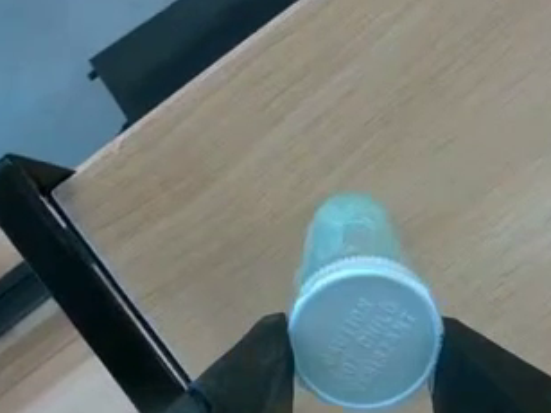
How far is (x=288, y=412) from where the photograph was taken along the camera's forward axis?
3.55 inches

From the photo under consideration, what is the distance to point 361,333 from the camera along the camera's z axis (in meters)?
0.095

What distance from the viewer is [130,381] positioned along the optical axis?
12.7cm

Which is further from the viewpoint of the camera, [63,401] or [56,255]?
[63,401]

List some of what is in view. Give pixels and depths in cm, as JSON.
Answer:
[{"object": "pale bottle", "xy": [358, 316], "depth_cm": 9.5}]

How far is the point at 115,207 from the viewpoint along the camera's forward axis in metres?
0.164

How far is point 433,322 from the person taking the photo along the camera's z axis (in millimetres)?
93

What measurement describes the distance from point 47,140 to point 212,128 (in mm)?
1084

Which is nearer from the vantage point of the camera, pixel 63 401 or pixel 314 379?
pixel 314 379

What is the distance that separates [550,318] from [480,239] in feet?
0.096

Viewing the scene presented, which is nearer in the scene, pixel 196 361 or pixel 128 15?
pixel 196 361

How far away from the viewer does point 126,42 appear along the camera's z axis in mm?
685

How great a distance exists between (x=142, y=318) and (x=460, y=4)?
0.404 ft

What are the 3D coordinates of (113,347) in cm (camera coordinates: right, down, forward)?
(-3.5, 3.1, 12.8)

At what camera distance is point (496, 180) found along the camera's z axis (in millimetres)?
156

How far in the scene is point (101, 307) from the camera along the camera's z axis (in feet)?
0.423

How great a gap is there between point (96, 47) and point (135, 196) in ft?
3.558

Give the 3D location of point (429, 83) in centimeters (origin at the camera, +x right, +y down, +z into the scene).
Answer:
(4.3, -3.4, 15.9)
